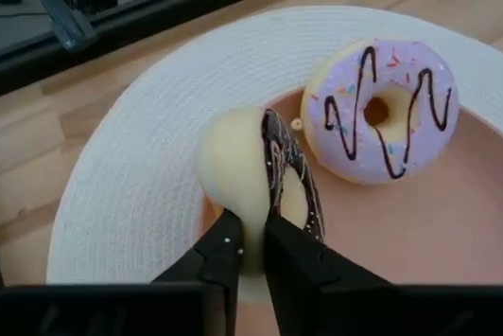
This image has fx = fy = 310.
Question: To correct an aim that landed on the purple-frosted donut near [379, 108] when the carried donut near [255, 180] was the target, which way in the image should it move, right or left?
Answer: left

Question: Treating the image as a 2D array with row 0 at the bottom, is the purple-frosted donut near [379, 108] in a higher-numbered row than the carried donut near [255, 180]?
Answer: yes

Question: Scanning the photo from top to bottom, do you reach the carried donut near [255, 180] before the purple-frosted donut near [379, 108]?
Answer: no

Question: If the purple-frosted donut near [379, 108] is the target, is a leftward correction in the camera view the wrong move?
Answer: yes

